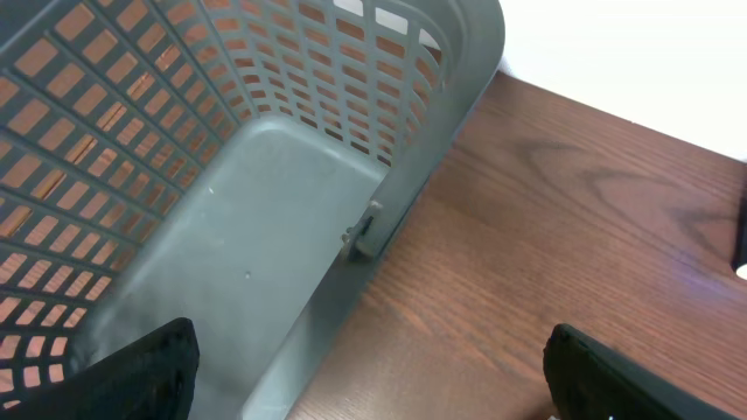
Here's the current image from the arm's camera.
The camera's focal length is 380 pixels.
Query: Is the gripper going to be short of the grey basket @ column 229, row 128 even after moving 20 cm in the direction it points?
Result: Yep.
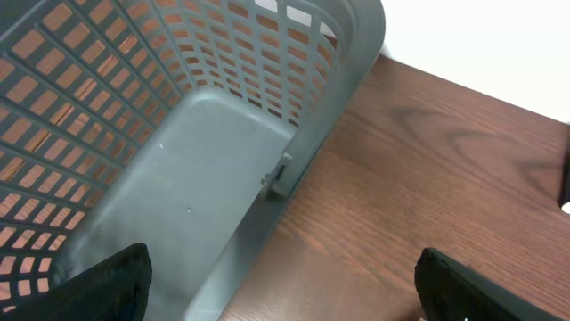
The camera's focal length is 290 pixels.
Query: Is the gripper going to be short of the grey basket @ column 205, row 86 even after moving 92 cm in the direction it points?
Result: Nope.
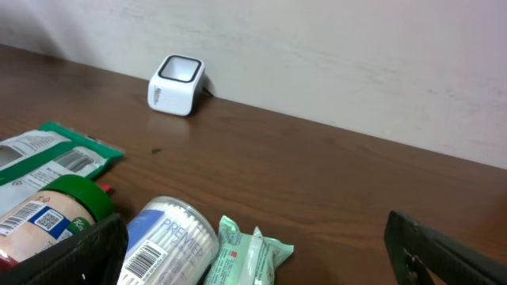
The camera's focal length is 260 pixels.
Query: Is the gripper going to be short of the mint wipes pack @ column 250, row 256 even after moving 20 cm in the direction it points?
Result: Nope.
